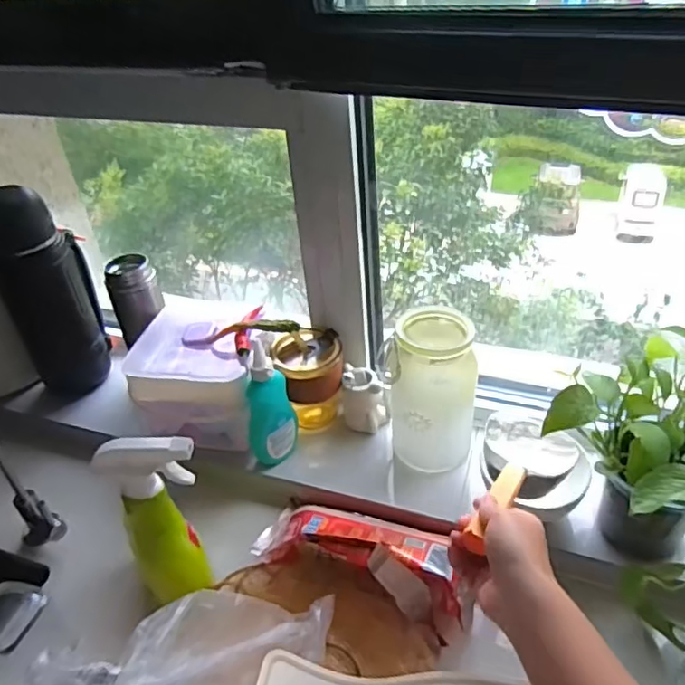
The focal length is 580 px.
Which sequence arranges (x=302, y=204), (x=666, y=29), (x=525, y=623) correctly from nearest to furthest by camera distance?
(x=525, y=623) → (x=666, y=29) → (x=302, y=204)

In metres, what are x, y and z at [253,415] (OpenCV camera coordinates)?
(-0.102, 0.083, 0.675)

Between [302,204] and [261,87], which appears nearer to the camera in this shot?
[261,87]

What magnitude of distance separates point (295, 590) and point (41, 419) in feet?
1.58

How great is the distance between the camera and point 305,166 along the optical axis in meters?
0.62

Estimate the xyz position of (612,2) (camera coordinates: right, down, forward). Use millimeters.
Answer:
(218, -274, 444)

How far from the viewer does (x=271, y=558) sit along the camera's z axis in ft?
2.01

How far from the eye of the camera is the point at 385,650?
552mm

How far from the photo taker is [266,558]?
61.3 cm

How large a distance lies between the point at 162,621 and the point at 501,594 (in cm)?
26.5

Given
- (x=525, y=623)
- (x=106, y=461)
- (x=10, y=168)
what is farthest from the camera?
(x=10, y=168)

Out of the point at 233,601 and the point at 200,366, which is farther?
the point at 200,366

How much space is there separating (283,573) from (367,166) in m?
0.44

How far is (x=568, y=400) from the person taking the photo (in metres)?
0.49

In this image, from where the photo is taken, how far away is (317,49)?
51.6 cm

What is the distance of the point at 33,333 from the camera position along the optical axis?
2.624 feet

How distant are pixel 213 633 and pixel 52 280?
488mm

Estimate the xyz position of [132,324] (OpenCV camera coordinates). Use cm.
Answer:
(-27.5, -2.5, 76.9)

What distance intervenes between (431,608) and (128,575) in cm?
32.2

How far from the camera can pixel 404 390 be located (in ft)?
2.07

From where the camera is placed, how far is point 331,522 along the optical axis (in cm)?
61.9

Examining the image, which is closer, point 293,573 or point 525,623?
point 525,623

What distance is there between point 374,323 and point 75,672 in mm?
475
